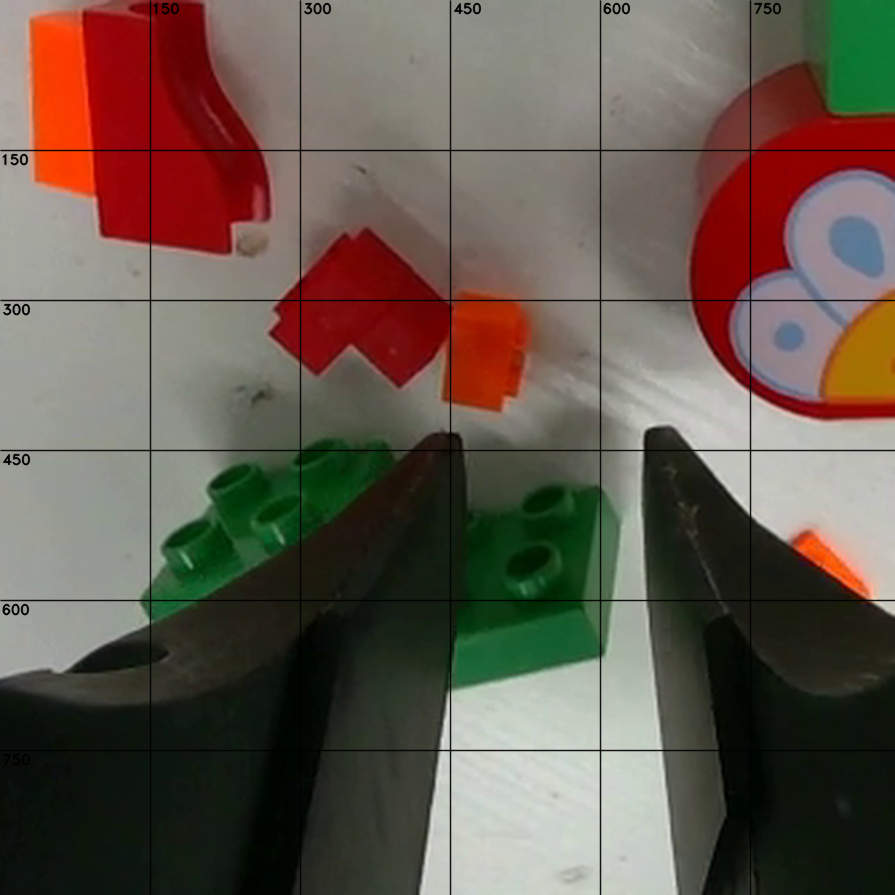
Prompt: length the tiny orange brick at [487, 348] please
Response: 1.7 centimeters.

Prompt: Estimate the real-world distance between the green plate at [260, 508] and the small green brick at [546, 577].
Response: 4.5 centimeters.

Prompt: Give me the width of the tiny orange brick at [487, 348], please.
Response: 1.2 centimeters.

